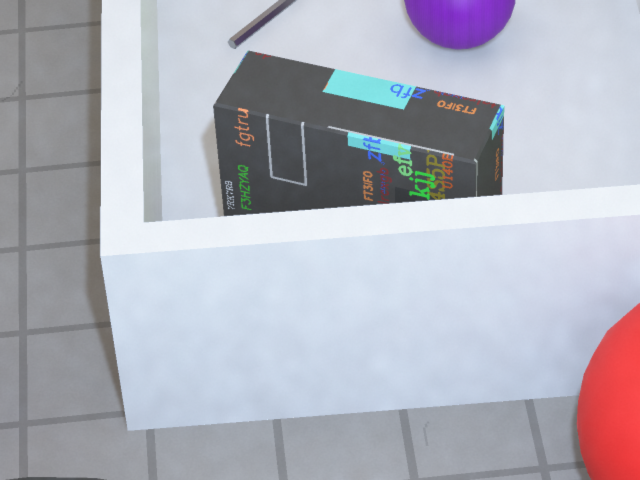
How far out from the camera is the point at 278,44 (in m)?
0.79

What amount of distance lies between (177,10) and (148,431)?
0.662 feet

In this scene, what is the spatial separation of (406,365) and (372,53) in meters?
0.17

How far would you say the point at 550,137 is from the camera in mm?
752

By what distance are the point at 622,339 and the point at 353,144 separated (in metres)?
0.10

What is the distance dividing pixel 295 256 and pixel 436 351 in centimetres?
6.0

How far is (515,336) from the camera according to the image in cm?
65.1

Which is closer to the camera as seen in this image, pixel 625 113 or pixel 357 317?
pixel 357 317

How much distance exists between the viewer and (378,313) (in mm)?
640

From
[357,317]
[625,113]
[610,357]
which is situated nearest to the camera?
[610,357]

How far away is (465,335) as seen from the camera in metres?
0.65

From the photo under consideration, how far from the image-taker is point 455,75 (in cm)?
77.7

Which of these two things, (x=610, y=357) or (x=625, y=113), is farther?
(x=625, y=113)

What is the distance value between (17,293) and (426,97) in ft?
0.50

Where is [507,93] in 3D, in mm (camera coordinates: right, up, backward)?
(66, 51, -769)

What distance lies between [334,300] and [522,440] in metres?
0.07

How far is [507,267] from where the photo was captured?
2.068 ft

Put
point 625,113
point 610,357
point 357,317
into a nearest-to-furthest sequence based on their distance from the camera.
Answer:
point 610,357
point 357,317
point 625,113

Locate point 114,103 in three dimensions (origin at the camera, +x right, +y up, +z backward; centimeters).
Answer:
(-6.2, 4.1, -66.3)

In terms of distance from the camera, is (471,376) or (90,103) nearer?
(471,376)

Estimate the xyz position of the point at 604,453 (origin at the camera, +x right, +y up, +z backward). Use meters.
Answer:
(0.077, -0.058, -0.596)

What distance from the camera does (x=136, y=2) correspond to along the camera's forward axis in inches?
27.48

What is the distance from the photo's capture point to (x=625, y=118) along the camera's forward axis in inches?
29.80
